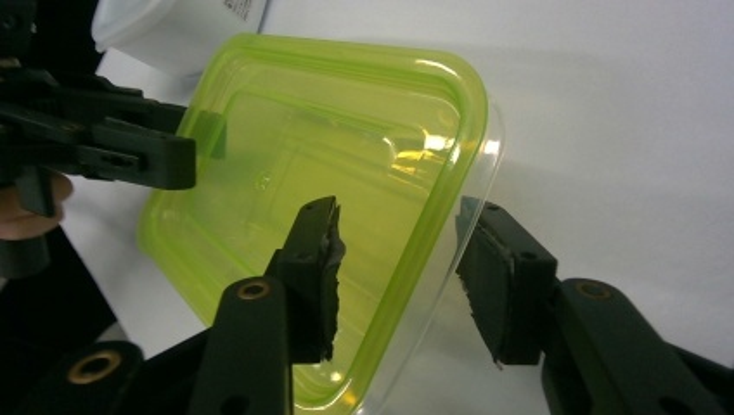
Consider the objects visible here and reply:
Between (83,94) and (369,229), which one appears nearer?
(369,229)

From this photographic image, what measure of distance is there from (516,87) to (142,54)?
25.5 cm

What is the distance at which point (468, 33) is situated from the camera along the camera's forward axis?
16.1cm

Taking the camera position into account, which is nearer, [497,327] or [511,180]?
[497,327]

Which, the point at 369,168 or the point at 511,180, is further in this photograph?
the point at 369,168

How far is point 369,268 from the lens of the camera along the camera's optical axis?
15.6 cm

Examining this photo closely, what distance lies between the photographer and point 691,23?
0.116 meters

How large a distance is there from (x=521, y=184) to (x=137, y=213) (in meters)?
0.289

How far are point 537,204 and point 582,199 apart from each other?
0.045ft

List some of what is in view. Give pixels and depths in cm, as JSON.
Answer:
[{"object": "lid", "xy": [303, 147], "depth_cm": 19.0}]

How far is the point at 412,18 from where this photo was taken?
0.595ft

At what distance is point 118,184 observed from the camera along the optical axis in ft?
1.091

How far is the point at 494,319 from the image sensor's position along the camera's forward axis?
79 millimetres

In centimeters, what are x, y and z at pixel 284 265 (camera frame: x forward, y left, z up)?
(7.1, 1.5, -1.1)

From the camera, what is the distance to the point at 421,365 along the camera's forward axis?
0.140 metres

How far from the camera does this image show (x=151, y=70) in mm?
348

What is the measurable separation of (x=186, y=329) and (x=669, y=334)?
0.233 meters

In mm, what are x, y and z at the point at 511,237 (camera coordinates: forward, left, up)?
(78, -30, -6)
